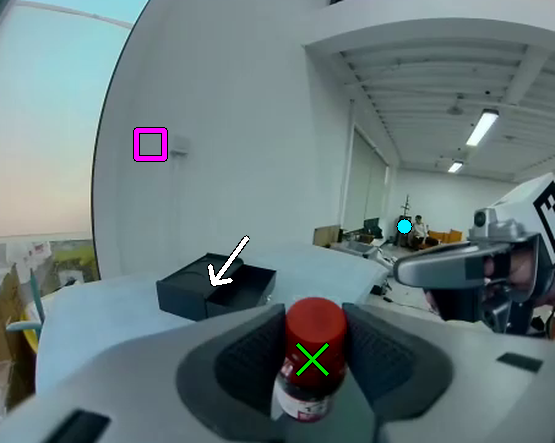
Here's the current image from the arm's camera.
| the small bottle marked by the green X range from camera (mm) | 82 |
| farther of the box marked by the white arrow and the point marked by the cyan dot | point marked by the cyan dot |
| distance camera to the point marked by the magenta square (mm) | 748 |
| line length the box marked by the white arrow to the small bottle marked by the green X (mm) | 430 |
